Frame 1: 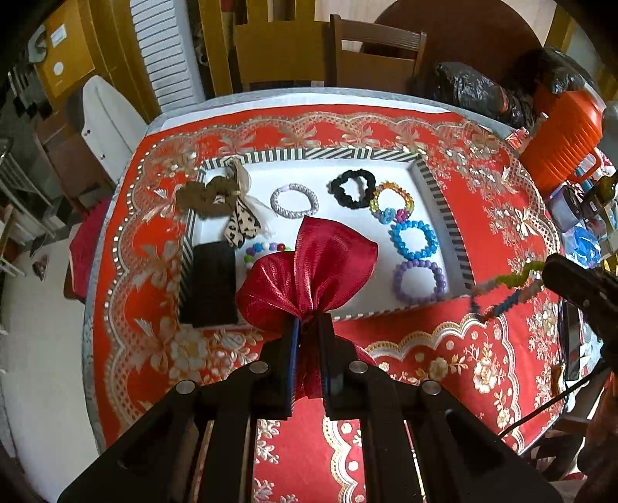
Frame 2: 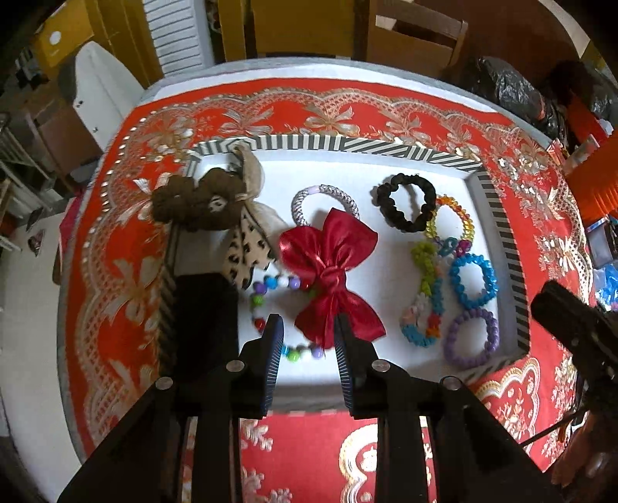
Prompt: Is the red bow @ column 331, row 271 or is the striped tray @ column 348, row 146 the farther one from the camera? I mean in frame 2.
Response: The striped tray

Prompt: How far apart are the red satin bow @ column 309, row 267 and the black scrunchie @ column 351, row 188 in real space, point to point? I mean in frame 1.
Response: 0.232 meters

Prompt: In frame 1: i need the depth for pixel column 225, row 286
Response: 0.229 meters

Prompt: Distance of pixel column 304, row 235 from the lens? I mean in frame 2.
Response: 0.176 meters

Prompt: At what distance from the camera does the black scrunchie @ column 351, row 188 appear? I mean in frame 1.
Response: 0.322 meters

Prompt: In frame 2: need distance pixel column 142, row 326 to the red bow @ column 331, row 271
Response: 0.178 meters

